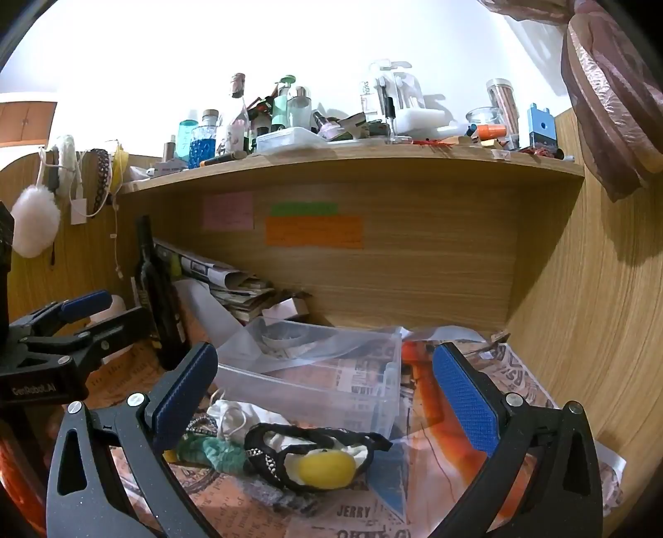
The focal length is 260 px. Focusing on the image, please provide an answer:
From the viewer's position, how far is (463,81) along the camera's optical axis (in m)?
0.34

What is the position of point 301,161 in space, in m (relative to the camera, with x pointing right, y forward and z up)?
(-0.026, 0.263, 0.126)

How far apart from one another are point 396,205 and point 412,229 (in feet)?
0.18

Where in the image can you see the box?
[315, 381]

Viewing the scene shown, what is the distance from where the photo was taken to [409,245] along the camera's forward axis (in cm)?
45.9

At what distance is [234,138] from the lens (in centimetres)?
31.5

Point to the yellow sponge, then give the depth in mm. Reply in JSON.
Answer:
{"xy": [327, 470], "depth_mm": 161}

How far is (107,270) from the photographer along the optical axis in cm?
37.0

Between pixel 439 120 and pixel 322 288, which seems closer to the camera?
pixel 439 120

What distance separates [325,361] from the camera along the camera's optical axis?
44.0 cm

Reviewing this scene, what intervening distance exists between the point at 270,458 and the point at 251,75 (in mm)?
725

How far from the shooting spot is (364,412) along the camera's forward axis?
26.1 cm

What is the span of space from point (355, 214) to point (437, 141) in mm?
257

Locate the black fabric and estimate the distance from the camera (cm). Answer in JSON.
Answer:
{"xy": [304, 449], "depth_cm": 19.8}

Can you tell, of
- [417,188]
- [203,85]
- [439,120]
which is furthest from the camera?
[203,85]

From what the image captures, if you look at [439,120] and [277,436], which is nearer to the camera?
[277,436]

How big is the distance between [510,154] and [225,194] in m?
0.55

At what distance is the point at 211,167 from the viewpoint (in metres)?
0.29

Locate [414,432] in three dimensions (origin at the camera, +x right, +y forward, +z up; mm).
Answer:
(115, 270, -204)

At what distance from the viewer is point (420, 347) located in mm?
490
